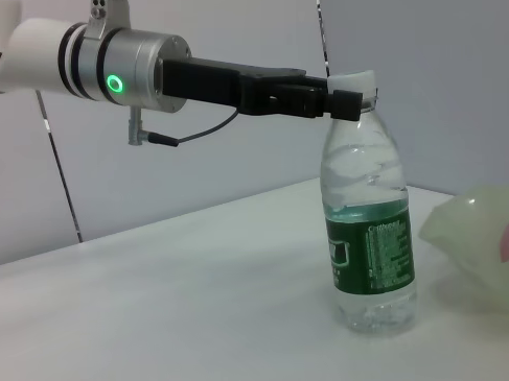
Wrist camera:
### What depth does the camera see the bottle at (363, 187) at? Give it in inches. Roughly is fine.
17 inches

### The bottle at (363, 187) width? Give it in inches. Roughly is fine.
2 inches

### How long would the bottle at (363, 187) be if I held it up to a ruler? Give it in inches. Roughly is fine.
7 inches

